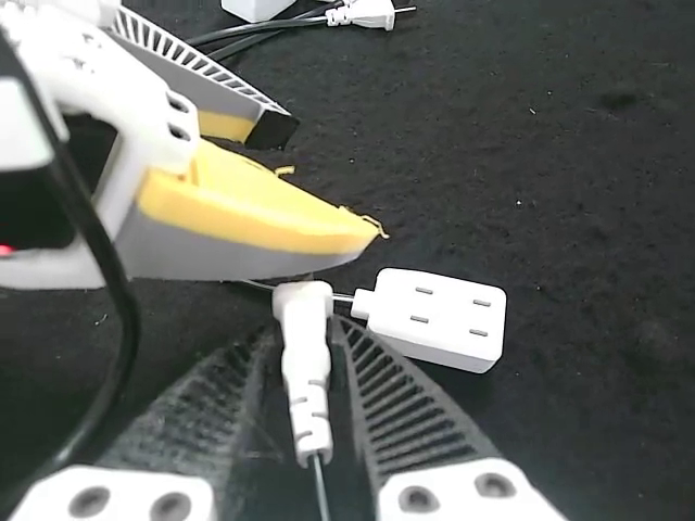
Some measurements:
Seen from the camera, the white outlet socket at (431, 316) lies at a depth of 7 inches.
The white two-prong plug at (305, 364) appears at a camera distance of 4 inches.
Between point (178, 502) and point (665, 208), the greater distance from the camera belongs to point (665, 208).
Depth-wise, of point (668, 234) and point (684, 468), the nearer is point (684, 468).
